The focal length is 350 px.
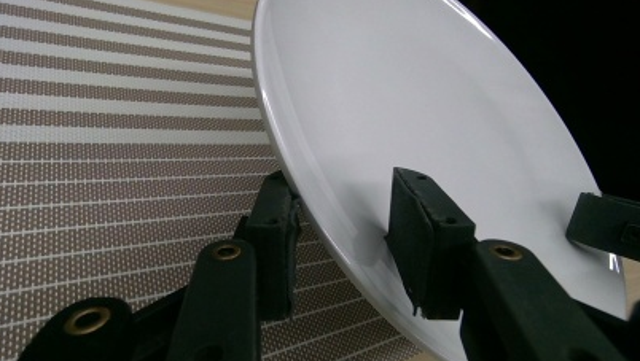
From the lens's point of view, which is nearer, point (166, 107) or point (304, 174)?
point (304, 174)

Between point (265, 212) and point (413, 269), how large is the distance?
0.038 meters

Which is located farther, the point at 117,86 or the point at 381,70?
the point at 117,86

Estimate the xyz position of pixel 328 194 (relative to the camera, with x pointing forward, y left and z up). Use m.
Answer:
(0.101, -0.003, -0.004)

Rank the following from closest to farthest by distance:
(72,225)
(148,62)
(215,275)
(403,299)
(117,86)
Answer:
(215,275) → (403,299) → (72,225) → (117,86) → (148,62)

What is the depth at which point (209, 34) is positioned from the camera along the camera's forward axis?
28.5cm

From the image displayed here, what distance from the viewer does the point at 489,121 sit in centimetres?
18.7

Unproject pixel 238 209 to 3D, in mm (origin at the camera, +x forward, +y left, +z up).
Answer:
(198, 47, -17)

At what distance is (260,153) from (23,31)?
0.160m

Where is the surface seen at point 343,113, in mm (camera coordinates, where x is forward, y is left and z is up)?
(128, -9, 25)

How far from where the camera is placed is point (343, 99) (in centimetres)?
13.2

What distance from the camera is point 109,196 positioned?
17.0 cm

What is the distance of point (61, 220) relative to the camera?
0.506 feet

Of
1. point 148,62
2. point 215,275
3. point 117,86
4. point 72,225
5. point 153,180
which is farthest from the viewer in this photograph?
point 148,62

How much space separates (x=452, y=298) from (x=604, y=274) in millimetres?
138

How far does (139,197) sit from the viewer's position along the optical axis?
0.578 ft

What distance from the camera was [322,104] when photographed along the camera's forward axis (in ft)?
0.397

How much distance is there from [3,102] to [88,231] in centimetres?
8.7

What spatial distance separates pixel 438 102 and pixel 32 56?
231 mm

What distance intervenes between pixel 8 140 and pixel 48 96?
36 mm

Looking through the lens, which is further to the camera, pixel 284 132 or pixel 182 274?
pixel 182 274

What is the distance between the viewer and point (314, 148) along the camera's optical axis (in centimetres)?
10.7

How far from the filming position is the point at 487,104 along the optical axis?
0.630 feet
